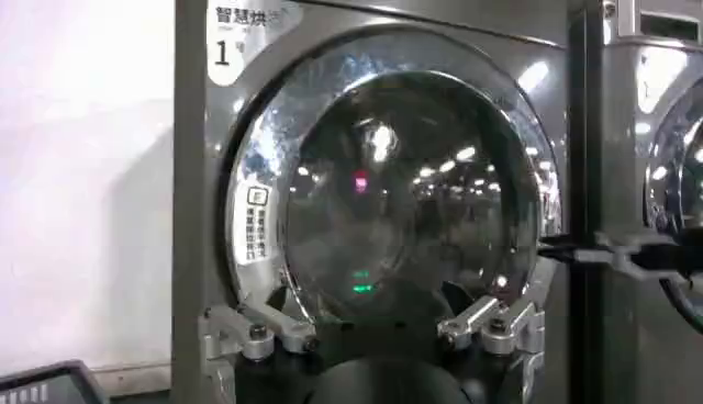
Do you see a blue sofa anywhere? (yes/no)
no

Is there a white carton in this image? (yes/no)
no

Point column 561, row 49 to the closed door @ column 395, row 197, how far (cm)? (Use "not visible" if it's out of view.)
39.5

